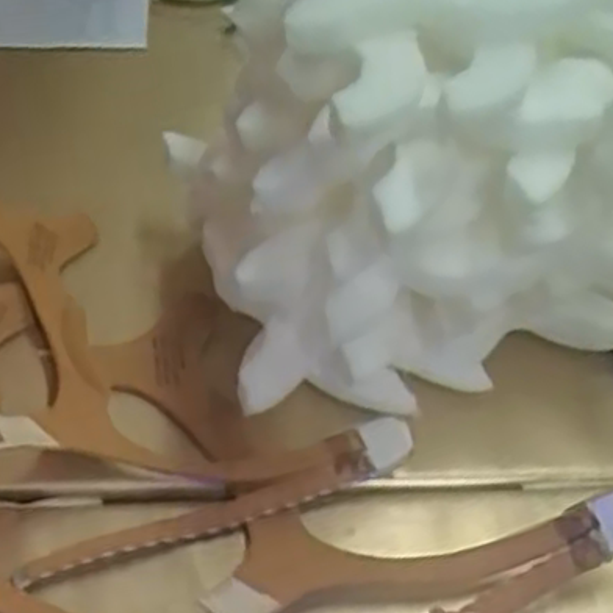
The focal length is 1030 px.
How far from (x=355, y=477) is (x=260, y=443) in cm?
4.8

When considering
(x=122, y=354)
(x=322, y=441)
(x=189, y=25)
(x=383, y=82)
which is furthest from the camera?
(x=189, y=25)

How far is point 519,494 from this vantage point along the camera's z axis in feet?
1.632

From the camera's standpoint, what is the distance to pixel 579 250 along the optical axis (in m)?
0.481

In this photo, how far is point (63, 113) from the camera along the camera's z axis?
749mm

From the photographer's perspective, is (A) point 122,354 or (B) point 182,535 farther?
(A) point 122,354

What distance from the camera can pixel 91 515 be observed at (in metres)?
0.468

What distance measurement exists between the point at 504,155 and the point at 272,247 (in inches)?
4.32

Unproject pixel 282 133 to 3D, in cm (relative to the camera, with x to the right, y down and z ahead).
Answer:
(-1.2, -8.1, 48.8)

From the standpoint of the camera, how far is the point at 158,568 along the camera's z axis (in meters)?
0.446

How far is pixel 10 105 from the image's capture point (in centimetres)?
75.3

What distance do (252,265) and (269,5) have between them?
0.448ft

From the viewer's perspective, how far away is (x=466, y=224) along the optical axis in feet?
1.559

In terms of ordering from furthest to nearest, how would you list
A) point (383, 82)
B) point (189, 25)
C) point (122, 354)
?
1. point (189, 25)
2. point (122, 354)
3. point (383, 82)

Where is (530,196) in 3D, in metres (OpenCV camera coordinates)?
(0.096, -0.047, 0.452)

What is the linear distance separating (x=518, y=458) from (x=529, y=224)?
0.404 ft

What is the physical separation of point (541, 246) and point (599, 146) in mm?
51

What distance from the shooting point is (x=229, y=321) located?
54.5 cm

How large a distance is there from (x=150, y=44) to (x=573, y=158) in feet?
1.362

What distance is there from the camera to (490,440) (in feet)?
1.709

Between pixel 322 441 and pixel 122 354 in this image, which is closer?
pixel 322 441

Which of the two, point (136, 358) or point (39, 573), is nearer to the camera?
point (39, 573)

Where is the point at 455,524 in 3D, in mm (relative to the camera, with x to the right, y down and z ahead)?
(68, 100, 476)
